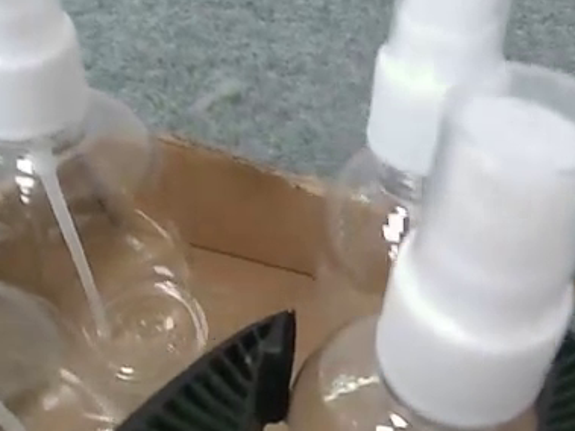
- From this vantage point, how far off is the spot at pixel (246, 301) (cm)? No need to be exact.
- Close to 25 cm.
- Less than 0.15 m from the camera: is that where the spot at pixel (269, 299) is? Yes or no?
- no
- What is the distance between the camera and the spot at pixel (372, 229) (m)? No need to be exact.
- Roughly 0.15 m from the viewpoint.
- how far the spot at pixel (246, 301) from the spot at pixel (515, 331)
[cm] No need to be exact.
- approx 17 cm
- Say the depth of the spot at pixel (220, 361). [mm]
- Approximately 111 mm.
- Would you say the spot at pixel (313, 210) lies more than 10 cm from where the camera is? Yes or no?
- yes
